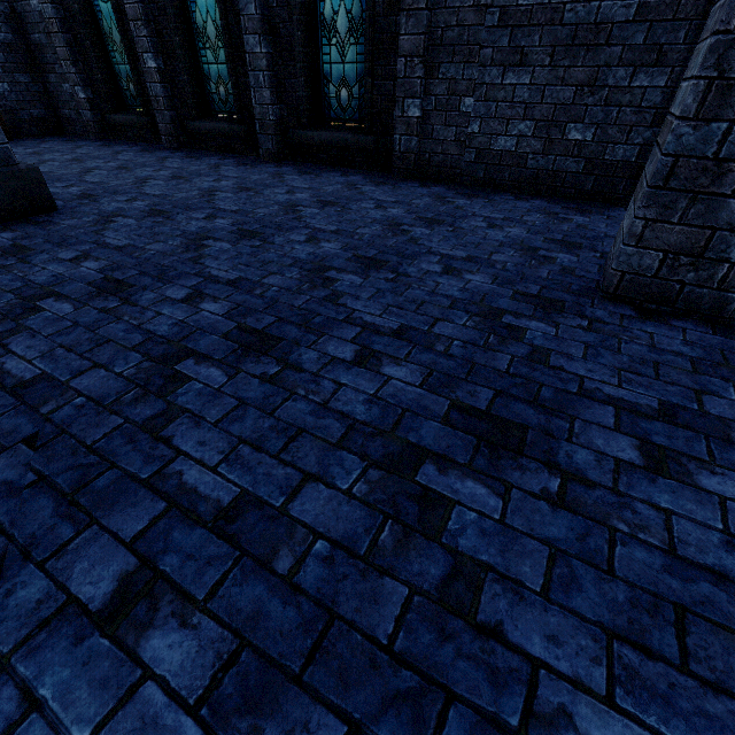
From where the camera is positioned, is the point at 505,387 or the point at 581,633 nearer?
the point at 581,633

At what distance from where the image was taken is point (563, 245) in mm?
3801

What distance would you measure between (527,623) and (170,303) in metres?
2.79

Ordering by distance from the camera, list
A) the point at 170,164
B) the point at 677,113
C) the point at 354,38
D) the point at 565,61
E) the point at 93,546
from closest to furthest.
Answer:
1. the point at 93,546
2. the point at 677,113
3. the point at 565,61
4. the point at 354,38
5. the point at 170,164

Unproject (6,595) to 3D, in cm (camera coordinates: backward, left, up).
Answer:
(-117, 115, -73)

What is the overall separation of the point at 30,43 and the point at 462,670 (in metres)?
14.8

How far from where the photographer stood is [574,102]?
4789 mm

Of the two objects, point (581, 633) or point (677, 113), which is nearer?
point (581, 633)

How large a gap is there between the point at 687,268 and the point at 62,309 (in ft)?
14.3

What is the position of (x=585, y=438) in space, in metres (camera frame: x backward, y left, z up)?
(-1.73, -1.02, -0.33)

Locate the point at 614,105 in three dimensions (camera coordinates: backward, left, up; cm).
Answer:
(-462, -311, 330)

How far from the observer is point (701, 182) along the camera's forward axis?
226 cm

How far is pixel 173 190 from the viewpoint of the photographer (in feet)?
17.8

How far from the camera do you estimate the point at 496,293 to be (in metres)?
2.90

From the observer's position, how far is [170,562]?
1.26 meters

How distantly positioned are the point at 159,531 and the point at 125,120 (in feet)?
37.2

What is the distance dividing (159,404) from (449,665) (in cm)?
166

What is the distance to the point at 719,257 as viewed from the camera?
2.40 metres

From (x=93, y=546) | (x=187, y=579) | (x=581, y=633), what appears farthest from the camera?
(x=93, y=546)

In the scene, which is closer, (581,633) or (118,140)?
(581,633)

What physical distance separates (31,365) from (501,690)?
8.80ft

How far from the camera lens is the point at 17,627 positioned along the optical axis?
43.4 inches

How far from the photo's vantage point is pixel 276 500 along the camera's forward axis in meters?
1.45
